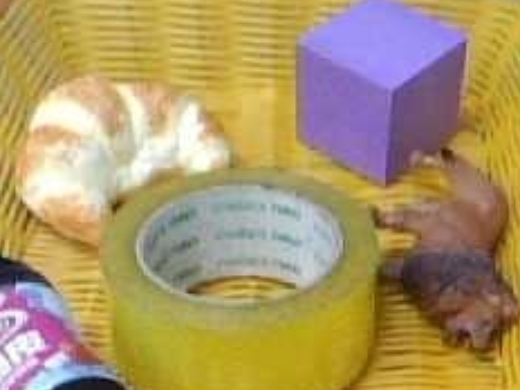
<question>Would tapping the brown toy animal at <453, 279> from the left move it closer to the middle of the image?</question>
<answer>No.</answer>
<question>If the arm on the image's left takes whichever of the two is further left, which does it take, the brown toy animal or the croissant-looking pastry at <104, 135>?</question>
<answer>The croissant-looking pastry.</answer>
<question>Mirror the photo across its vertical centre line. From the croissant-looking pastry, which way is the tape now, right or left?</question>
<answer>Left.</answer>
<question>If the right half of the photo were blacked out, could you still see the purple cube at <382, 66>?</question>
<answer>No.</answer>
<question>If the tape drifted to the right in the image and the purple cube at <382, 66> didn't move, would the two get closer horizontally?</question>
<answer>Yes.</answer>
